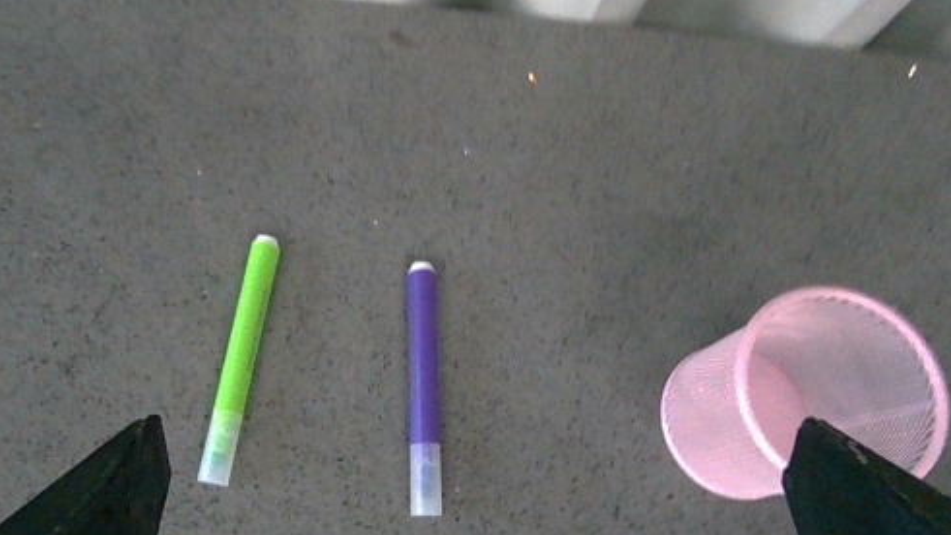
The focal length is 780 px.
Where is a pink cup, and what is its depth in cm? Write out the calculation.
Pixel: (828, 353)
Opposite edges: (662, 409), (940, 371)
Size in the image = sqrt((940 - 662)^2 + (409 - 371)^2) = 281 px
Real size: about 12.5 cm
Distance = focal length * real size / size in the image = 780 * 12.5 / 281 = 34.7 cm
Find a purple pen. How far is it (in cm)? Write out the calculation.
Pixel: (423, 280)
Opposite edges: (422, 262), (426, 514)
Size in the image = sqrt((426 - 422)^2 + (514 - 262)^2) = 252 px
Real size: about 12.9 cm
Distance = focal length * real size / size in the image = 780 * 12.9 / 252 = 39.9 cm
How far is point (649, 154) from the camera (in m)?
0.461
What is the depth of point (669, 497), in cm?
39.3
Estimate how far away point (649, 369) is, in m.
0.415
